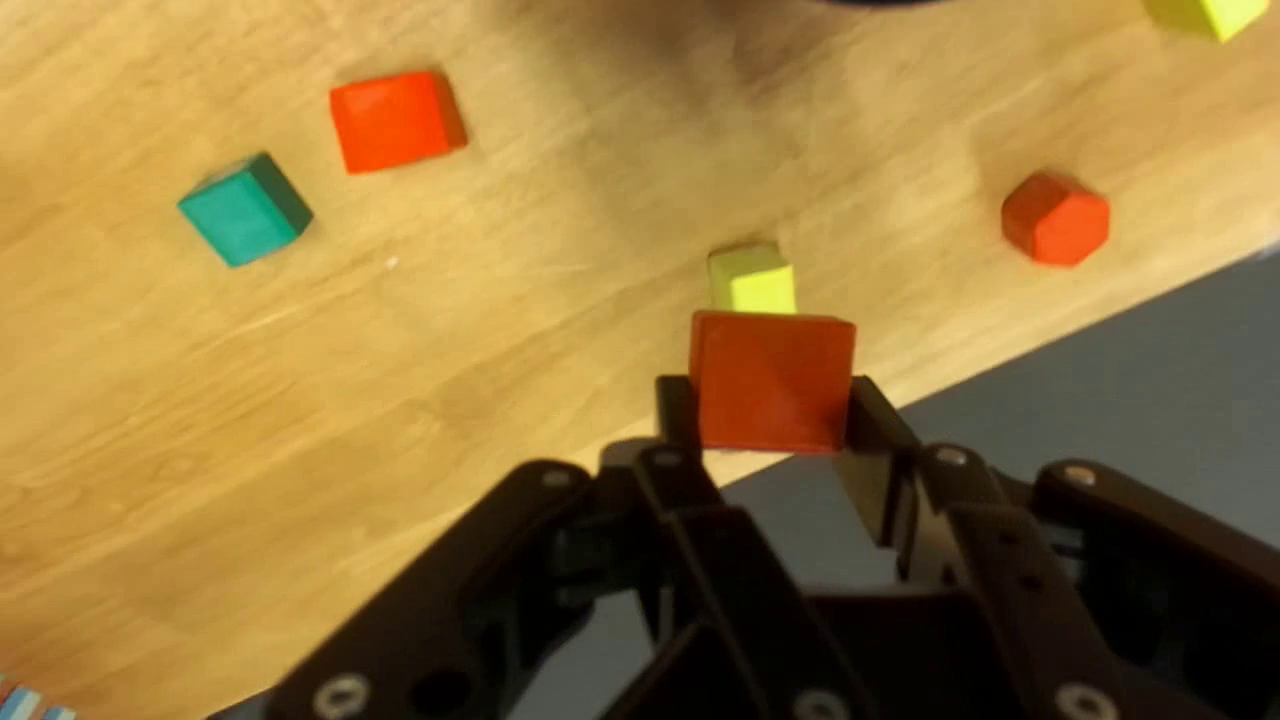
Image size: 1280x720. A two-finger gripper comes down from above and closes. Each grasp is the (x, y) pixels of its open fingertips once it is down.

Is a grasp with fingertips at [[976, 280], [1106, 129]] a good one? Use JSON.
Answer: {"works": true}

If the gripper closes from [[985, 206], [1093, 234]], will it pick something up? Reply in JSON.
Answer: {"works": true}

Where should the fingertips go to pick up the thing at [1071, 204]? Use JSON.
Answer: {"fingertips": [[997, 262], [1093, 159]]}

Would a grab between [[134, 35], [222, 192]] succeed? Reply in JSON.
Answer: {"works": false, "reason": "finger_hits_object"}

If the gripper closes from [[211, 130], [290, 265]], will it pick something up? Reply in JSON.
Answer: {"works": true}

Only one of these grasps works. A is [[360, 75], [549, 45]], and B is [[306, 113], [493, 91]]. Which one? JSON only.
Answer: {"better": "B", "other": "finger_hits_object"}

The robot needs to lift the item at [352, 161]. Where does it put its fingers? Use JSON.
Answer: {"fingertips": [[387, 36], [418, 172]]}

